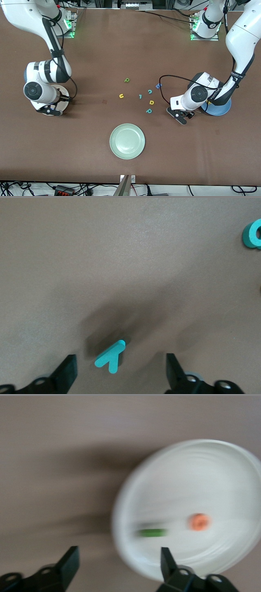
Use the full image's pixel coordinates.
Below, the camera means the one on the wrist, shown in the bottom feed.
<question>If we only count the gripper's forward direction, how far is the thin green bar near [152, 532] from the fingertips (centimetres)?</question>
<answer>5.2cm forward.</answer>
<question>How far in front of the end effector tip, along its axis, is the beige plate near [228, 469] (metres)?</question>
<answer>I'd say 0.043m.</answer>
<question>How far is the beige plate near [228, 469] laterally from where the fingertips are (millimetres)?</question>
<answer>That's 134mm to the right.</answer>
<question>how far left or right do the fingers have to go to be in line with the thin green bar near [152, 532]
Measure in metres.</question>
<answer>Something like 0.040m to the right.</answer>
